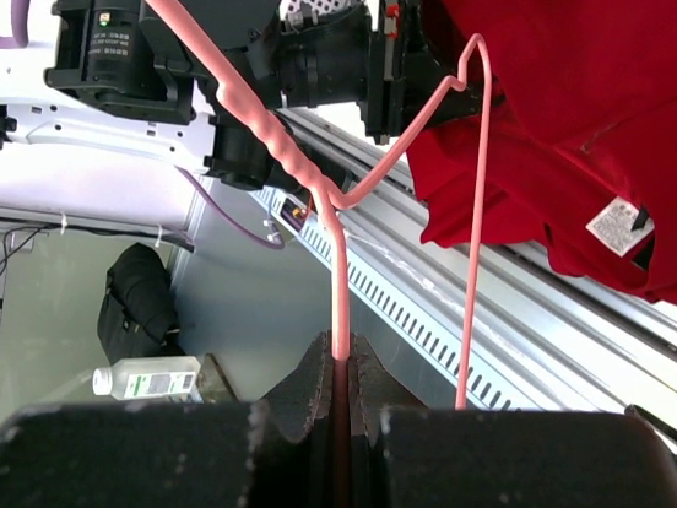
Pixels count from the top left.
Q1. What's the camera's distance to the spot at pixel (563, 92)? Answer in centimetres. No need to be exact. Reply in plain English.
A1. Looking through the camera, the spot at pixel (563, 92) is about 32 centimetres away.

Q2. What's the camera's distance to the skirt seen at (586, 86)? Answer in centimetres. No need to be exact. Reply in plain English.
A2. Looking through the camera, the skirt seen at (586, 86) is about 31 centimetres away.

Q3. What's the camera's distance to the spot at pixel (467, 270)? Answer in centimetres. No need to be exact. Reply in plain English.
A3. Looking through the camera, the spot at pixel (467, 270) is about 46 centimetres away.

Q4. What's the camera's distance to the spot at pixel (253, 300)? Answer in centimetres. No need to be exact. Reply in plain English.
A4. Looking through the camera, the spot at pixel (253, 300) is about 74 centimetres away.

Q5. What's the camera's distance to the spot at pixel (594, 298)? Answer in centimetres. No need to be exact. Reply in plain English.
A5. Looking through the camera, the spot at pixel (594, 298) is about 37 centimetres away.

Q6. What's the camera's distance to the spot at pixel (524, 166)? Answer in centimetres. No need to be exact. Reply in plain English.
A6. Looking through the camera, the spot at pixel (524, 166) is about 36 centimetres away.

